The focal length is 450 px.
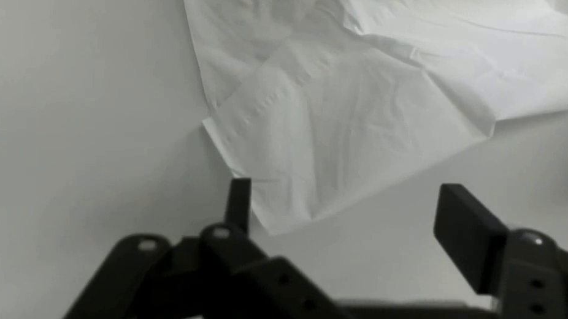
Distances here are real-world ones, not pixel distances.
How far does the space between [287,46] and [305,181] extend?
9.4 centimetres

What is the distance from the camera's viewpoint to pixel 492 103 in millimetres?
203

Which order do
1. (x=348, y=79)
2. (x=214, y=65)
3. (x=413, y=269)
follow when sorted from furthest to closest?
(x=413, y=269) > (x=214, y=65) > (x=348, y=79)

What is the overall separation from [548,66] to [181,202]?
0.241 meters

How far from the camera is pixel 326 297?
9.1 cm

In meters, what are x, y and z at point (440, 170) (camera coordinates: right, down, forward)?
(0.105, 0.007, 0.307)

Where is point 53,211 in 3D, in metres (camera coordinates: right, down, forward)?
(-0.176, 0.040, 0.337)

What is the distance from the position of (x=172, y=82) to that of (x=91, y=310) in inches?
8.39

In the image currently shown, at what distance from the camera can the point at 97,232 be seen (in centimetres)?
34.5

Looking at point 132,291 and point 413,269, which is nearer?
point 132,291

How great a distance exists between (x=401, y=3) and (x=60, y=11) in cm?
20.1

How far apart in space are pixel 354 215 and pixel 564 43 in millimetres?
165

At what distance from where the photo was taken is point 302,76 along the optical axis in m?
0.278

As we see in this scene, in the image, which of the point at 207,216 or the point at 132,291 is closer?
the point at 132,291

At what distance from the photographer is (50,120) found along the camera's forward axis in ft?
0.983

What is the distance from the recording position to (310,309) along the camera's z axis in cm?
8.6

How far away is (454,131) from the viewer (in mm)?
207

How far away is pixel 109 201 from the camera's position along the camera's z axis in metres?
0.331

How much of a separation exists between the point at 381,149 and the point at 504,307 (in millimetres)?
126

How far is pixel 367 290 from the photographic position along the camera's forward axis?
36.2 cm

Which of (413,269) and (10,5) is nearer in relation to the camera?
(10,5)

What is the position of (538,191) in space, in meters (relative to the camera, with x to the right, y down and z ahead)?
(0.171, 0.022, 0.312)

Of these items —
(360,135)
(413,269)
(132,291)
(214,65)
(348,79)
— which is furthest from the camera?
(413,269)
